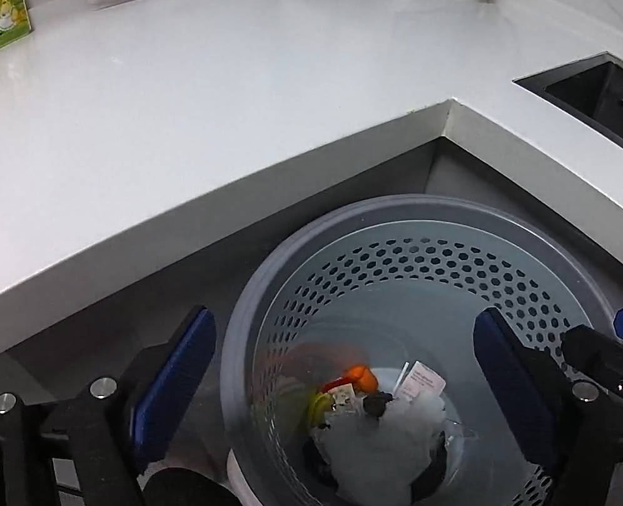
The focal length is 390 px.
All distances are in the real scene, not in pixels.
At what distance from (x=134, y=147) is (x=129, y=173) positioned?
2.7cm

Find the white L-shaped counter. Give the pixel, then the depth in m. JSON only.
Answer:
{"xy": [157, 91], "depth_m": 0.257}

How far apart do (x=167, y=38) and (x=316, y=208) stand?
0.26 meters

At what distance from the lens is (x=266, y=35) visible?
34.0cm

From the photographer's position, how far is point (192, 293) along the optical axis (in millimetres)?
242

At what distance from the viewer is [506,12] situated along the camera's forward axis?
530 mm

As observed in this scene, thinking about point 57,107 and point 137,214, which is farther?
point 57,107

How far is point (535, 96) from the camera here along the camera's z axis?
0.930ft

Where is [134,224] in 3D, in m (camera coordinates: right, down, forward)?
(-0.084, -0.011, 0.168)

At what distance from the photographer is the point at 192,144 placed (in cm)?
21.0

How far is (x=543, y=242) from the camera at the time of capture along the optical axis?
25.0cm

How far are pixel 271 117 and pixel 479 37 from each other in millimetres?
334

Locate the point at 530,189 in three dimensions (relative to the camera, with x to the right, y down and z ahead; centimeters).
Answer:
(16.1, -4.4, 24.7)

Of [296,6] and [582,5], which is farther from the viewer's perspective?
[582,5]

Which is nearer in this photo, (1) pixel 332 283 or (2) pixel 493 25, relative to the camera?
(1) pixel 332 283

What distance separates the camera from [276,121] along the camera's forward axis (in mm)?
228

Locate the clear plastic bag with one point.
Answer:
(377, 460)

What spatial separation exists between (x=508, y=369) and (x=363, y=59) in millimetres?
298

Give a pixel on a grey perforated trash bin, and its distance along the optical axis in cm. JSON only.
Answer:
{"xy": [408, 221], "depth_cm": 29.0}

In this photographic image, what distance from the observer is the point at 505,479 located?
0.888 feet
